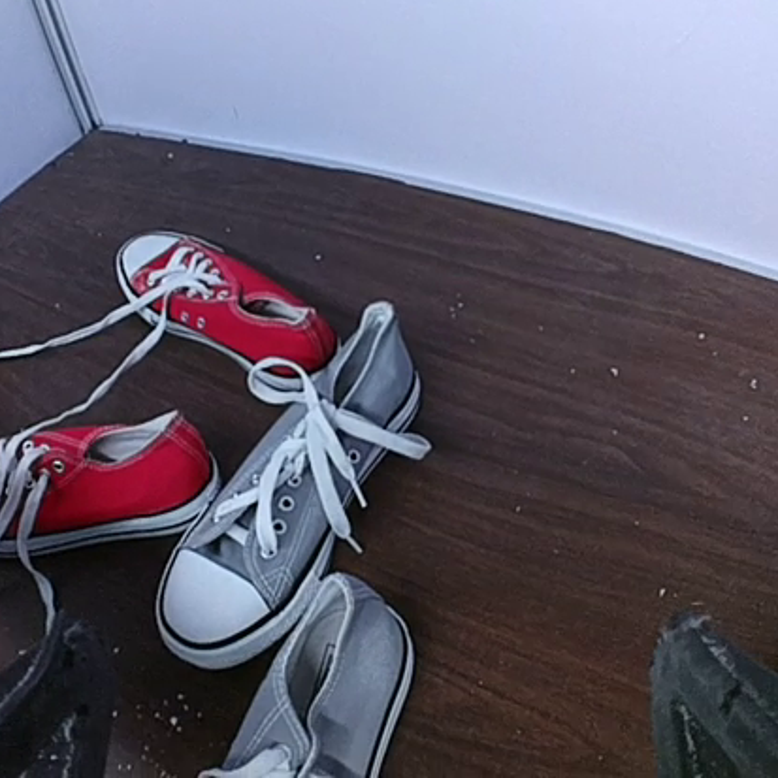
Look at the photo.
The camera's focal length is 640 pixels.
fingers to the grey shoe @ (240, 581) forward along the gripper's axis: 181 mm
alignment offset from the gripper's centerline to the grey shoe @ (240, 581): left by 73 mm and down by 175 mm
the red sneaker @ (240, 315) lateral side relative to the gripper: left
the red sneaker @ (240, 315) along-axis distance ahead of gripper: 357 mm
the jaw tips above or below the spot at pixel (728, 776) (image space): above
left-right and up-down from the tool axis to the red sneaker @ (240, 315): left by 96 mm and down by 92 mm
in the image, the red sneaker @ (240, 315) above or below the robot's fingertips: above
